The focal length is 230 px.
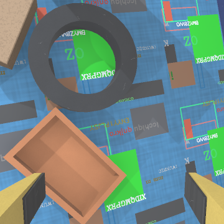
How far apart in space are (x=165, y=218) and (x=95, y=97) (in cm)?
17.7

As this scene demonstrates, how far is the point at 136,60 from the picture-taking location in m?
0.249

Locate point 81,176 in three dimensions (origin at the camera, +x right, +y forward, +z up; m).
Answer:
(-0.033, 0.252, -0.072)

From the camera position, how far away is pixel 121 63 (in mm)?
245

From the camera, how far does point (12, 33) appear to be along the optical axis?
0.212 m

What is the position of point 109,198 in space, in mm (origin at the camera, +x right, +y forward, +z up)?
(-2, 262, -100)

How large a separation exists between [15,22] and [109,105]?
0.391 ft

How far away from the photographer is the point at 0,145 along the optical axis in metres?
0.235

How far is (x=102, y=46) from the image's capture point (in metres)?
0.264

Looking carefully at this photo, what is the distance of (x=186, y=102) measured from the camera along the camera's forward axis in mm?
291

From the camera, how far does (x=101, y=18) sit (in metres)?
0.239

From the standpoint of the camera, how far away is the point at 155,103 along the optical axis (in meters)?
0.280

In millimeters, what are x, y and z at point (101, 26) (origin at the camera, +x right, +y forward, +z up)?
(-11, 240, 91)

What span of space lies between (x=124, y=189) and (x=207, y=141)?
5.04 inches

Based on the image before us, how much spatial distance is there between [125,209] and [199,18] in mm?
262

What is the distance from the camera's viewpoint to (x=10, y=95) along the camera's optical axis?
23.8 cm
